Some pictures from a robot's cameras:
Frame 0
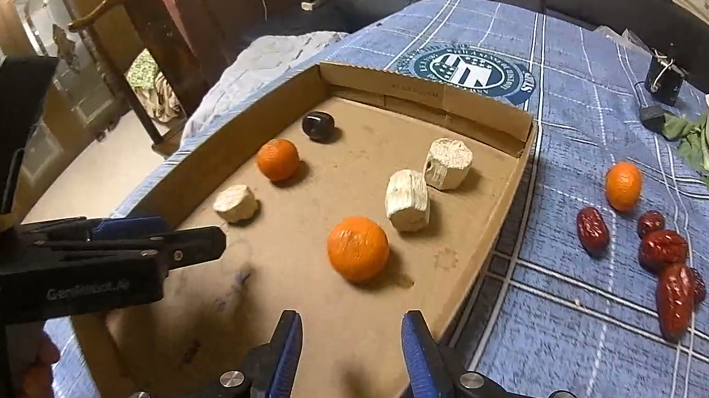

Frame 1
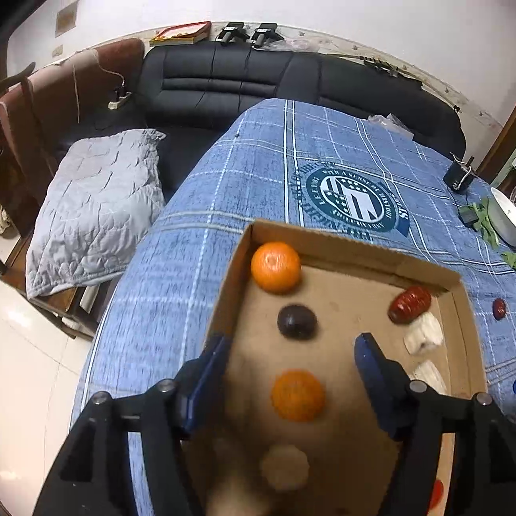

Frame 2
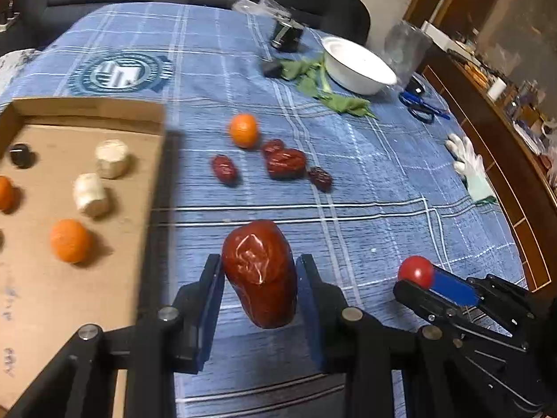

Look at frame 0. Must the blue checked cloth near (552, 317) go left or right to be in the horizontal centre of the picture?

Left

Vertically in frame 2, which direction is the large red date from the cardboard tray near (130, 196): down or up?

Down

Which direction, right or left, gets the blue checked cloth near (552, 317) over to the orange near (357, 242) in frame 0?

Left

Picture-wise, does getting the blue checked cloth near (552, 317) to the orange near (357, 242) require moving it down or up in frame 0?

Up

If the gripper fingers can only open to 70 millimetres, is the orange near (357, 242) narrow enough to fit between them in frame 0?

Yes

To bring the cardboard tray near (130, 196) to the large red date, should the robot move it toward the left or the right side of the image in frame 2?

Right

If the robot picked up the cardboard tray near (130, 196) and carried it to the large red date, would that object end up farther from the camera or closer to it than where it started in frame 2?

Closer

